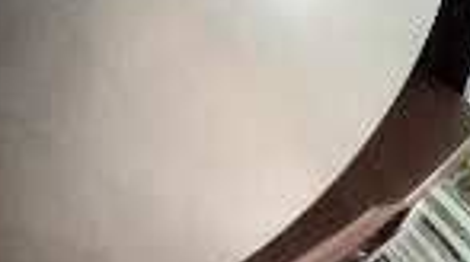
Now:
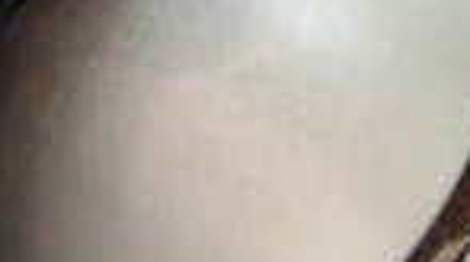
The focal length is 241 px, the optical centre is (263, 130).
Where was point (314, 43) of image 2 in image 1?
[251, 9]
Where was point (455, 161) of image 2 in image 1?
[366, 121]
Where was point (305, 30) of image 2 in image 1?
[246, 0]
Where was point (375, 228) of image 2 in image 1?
[291, 159]
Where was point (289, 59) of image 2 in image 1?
[232, 17]
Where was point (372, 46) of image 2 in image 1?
[295, 17]
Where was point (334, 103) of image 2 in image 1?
[260, 52]
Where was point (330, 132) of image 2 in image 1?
[256, 72]
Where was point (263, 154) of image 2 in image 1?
[207, 79]
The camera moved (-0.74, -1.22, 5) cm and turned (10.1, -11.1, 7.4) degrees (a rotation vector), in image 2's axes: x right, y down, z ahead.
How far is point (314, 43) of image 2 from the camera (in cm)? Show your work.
Match in image 1: (251, 9)
Lens distortion: too large to triangulate
Depth ≈ 8.6 cm
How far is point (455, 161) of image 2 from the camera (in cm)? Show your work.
Match in image 1: (366, 121)
Lens distortion: too large to triangulate
Depth ≈ 17.0 cm
